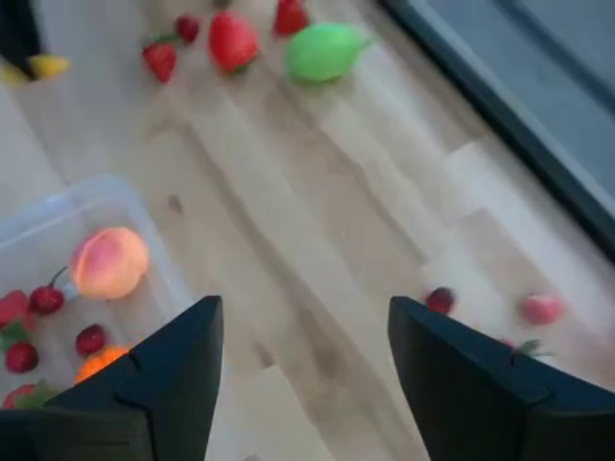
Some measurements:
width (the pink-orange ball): 0.051 m
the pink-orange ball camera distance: 0.303 m
